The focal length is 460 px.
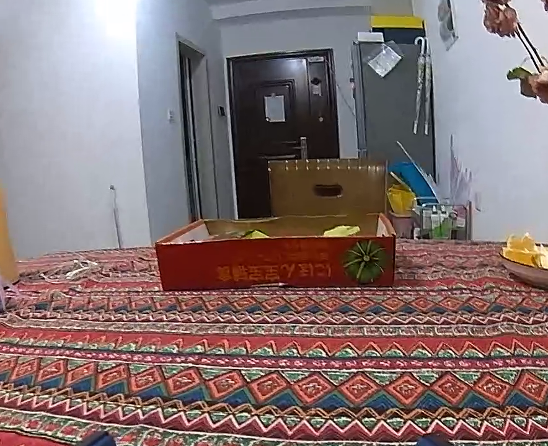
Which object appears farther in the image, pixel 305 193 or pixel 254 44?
pixel 254 44

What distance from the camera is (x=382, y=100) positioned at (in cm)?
322.4

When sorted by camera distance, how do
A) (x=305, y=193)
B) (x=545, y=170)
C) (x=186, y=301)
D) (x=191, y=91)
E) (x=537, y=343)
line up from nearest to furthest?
(x=537, y=343) < (x=186, y=301) < (x=545, y=170) < (x=305, y=193) < (x=191, y=91)

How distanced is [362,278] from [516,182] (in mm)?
1222

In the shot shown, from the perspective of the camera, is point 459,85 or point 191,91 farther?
point 191,91

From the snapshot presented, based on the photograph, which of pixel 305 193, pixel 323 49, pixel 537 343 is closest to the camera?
pixel 537 343

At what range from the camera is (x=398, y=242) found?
899 millimetres

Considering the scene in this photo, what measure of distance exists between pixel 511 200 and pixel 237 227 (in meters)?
1.194

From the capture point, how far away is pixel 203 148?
4.509m

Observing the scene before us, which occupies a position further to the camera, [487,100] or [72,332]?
[487,100]

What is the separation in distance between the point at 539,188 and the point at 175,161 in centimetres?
295.6

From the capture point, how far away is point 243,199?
208.68 inches

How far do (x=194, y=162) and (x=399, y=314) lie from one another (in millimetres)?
3936

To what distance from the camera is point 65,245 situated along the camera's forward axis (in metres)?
3.273

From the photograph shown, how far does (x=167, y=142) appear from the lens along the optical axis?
3534mm

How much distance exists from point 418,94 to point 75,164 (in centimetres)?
251.2

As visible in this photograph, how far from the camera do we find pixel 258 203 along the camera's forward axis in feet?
17.317

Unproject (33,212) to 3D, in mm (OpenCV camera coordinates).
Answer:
(-1861, -162, 3277)

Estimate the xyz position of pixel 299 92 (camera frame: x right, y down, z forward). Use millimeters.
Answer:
(283, -1479, 5033)

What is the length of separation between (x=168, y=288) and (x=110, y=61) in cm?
288.0

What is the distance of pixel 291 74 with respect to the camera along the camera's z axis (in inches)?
197.36

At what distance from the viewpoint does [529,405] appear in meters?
0.282

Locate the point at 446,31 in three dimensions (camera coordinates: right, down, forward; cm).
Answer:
(96.8, -114.8, 237.9)
